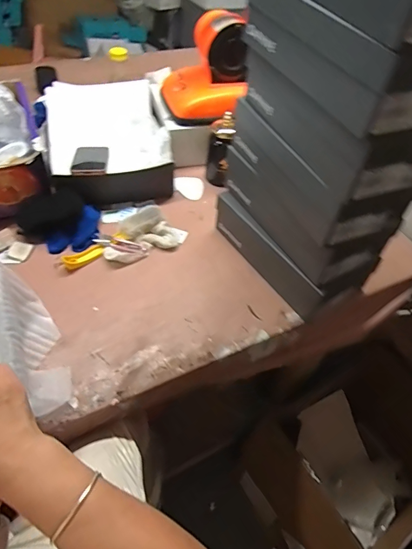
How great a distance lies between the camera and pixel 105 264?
0.792 metres

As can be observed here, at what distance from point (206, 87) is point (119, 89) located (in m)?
0.226

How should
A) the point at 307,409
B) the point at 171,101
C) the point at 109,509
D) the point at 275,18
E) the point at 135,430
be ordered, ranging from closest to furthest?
the point at 109,509 → the point at 275,18 → the point at 135,430 → the point at 171,101 → the point at 307,409

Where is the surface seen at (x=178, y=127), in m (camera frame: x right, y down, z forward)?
(-0.065, -0.346, 0.933)

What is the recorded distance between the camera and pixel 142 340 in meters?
0.700

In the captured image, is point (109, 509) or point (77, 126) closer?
point (109, 509)

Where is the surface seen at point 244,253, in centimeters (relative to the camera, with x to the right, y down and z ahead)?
(8.0, -4.6, 83.3)

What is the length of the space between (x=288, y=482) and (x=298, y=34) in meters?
0.873

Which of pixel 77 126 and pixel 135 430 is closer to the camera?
pixel 135 430

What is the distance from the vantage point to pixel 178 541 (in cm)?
33.0

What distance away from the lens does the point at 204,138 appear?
931 millimetres

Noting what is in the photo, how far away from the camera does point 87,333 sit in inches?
27.72

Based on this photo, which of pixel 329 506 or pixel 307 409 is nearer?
pixel 329 506

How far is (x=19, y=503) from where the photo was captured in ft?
1.101

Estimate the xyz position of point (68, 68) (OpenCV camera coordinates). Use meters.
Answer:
(-0.419, -0.630, 1.206)

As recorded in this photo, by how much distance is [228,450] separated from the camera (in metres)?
1.141

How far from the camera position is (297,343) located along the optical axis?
0.793m

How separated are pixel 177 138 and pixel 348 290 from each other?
518mm

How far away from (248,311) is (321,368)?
39.8cm

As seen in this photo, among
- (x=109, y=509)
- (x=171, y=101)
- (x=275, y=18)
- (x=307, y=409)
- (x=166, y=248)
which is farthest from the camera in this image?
(x=307, y=409)

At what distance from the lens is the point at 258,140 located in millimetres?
789

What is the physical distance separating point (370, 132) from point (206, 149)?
56.8 centimetres

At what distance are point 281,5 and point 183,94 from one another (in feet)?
1.235
